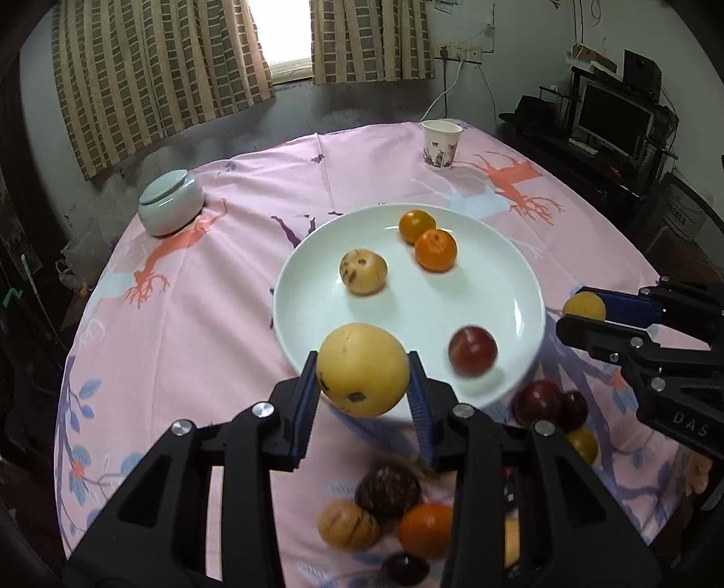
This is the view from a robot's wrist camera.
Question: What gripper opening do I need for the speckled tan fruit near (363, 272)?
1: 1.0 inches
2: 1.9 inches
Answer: 2

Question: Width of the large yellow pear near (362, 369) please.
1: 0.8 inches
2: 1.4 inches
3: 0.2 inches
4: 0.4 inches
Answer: 2

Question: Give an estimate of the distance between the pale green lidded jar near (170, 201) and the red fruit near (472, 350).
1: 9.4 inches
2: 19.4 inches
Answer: 2

